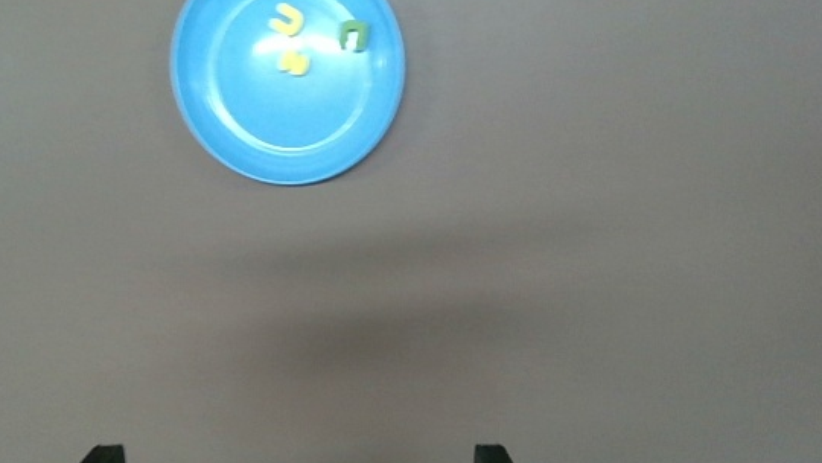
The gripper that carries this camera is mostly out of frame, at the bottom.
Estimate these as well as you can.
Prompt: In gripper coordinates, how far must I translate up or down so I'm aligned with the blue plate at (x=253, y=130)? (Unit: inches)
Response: 4.8 in up

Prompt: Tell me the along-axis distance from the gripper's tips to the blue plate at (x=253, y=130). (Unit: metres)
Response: 0.375 m

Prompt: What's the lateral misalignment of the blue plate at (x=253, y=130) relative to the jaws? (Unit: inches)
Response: 2.7 in to the left

